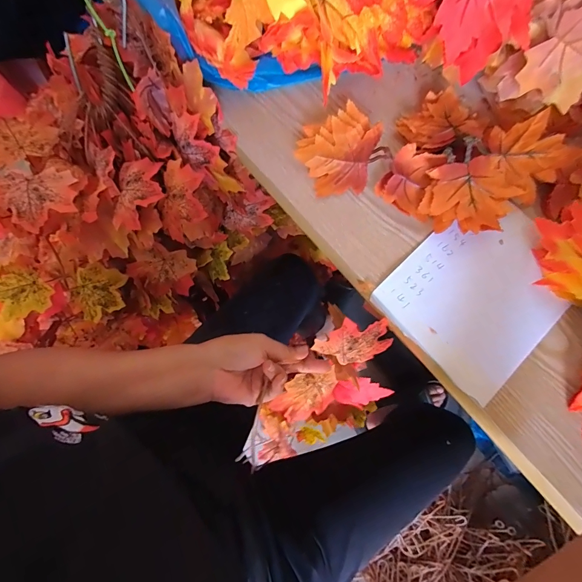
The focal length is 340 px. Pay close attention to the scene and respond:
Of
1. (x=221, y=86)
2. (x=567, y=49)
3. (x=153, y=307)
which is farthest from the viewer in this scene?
(x=153, y=307)

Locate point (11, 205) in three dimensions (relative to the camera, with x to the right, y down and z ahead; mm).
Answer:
(-310, -95, 378)

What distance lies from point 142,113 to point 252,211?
18.9 cm

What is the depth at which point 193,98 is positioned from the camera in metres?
0.381

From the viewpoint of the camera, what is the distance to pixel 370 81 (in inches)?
15.92

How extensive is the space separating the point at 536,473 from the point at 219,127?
0.471 m

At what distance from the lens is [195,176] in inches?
15.66

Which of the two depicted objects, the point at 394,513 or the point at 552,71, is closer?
the point at 552,71

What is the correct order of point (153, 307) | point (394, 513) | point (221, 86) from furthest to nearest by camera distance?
point (153, 307) > point (394, 513) > point (221, 86)

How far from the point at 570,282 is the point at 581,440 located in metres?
0.137

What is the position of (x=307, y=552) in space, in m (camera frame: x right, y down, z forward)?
(0.020, 0.322, 0.425)

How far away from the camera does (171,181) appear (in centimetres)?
41.4

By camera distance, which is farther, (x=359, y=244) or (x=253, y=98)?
(x=253, y=98)

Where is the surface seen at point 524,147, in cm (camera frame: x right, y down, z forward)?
(23.3, -14.4, 34.1)

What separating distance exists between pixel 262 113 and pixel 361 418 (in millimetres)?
529

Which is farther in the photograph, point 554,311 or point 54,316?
point 54,316

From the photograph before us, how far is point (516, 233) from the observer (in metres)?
0.350

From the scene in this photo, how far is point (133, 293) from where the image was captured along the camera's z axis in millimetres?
655

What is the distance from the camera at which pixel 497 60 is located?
0.354 meters

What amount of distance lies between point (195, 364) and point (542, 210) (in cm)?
38.6

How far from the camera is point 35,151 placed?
0.410m

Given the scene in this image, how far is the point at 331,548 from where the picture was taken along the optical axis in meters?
0.432

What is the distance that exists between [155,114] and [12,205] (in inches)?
7.50
